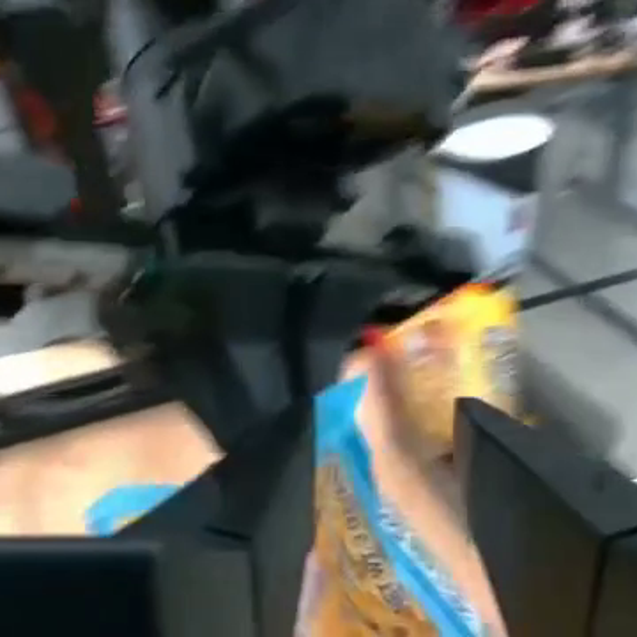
How far is the packet at (x=450, y=351) in front of your fingers, counting only the gripper's forward direction in meters? 0.380 m.
Left of the end effector or right of it, where's the packet at (x=450, y=351)? Right.
